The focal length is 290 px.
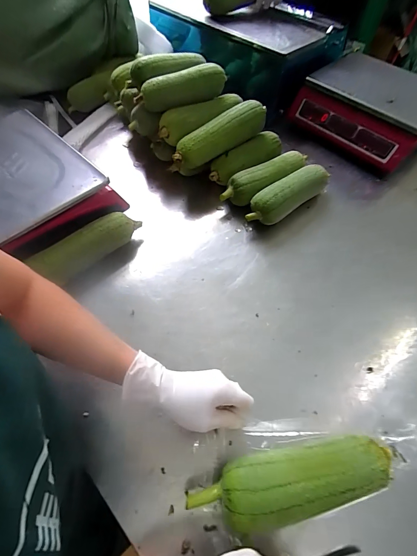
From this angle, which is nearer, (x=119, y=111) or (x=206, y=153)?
(x=206, y=153)

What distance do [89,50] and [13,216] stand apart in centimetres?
60.0

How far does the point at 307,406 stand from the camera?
399mm

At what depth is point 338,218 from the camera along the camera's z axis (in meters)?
0.60

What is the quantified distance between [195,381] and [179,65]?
61.6cm

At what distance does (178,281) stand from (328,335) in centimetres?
26.0

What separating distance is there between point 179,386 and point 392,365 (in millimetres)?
320

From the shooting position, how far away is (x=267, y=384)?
416 mm

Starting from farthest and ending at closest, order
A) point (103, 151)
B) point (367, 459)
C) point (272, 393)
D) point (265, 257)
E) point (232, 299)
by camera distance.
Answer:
point (103, 151)
point (265, 257)
point (232, 299)
point (272, 393)
point (367, 459)

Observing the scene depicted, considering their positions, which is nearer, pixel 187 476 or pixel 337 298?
pixel 187 476

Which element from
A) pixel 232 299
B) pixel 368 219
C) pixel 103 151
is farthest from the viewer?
pixel 103 151

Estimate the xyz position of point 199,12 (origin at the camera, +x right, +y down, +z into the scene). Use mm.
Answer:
(-26, -715, 753)

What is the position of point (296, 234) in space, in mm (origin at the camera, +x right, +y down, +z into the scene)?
(172, -86, 568)

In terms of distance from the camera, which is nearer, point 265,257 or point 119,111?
point 265,257

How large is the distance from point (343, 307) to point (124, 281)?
1.228ft

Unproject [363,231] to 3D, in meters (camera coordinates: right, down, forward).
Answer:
(0.305, -0.091, 0.578)

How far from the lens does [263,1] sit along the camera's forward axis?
74.4cm

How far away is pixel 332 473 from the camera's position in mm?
307

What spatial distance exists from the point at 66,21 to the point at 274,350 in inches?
32.35

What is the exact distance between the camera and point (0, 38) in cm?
59.2

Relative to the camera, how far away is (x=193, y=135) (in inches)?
21.42

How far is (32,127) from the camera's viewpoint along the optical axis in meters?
0.55

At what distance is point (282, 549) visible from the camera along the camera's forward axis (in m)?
0.30
